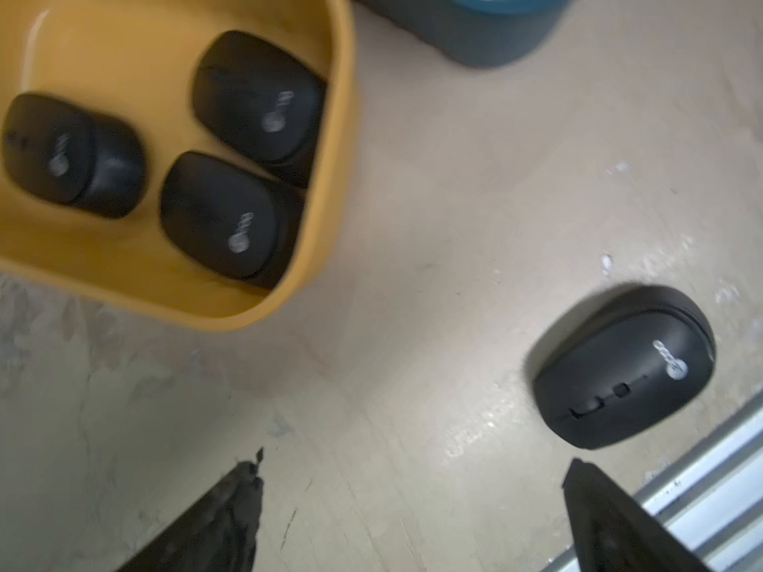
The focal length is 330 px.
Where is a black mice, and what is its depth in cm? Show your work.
Location: (258, 94)
Opposite edges: (236, 150), (295, 59)
Span in the image = √((295 − 236)² + (150 − 59)²) = 108 px
Physical span ≈ 5.4 cm
Distance = focal length × physical span / span in the image = 330 × 5.4 / 108 = 16.5 cm
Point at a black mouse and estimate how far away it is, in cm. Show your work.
Location: (633, 364)
Opposite edges: (553, 431), (700, 309)
Span in the image = √((700 − 553)² + (431 − 309)²) = 191 px
Physical span ≈ 9.8 cm
Distance = focal length × physical span / span in the image = 330 × 9.8 / 191 = 16.9 cm
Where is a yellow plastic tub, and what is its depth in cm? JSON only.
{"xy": [112, 55], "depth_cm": 20.4}
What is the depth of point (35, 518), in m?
0.241
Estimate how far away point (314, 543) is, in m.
0.223
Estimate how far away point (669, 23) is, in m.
0.178
